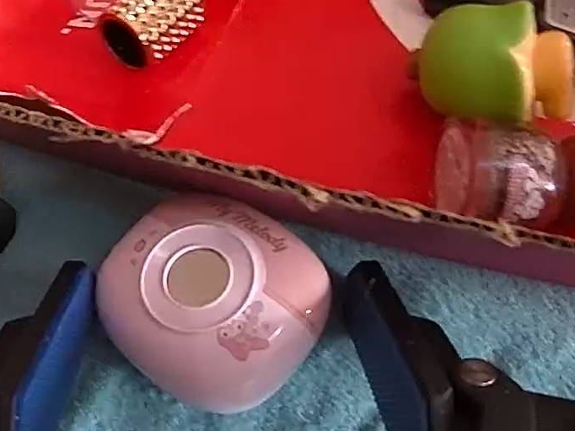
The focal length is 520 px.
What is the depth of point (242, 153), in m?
0.149
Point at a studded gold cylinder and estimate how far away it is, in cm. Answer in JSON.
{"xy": [153, 17], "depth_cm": 16.5}
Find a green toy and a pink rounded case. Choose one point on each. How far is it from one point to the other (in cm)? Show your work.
Green toy: at (480, 59), depth ~ 12.3 cm
Pink rounded case: at (215, 314), depth ~ 9.9 cm
Gap in the image plane ~ 9.0 cm
Depth gap = 12.3 - 9.9 = 2.4 cm
Total distance = sqrt(gap in the image plane**2 + depth gap**2) = sqrt(9.0**2 + 2.4**2) = 9.3 cm
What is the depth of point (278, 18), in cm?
18.7
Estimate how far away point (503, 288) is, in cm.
11.6
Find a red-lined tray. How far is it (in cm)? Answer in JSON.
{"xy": [514, 229], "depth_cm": 8.2}
